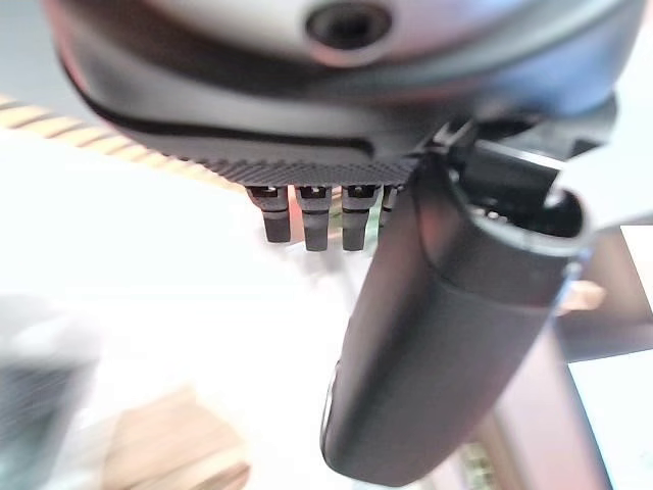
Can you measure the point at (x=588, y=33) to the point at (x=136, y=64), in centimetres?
6.1
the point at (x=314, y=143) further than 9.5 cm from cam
No
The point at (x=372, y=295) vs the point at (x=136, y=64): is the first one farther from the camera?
Yes
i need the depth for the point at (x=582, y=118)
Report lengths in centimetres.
4.8
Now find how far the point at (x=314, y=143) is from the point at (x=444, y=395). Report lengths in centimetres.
5.6
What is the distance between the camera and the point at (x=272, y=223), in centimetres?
16.9
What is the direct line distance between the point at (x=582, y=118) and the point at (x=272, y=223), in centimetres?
14.2
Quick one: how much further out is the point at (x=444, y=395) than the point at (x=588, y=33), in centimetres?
2.5
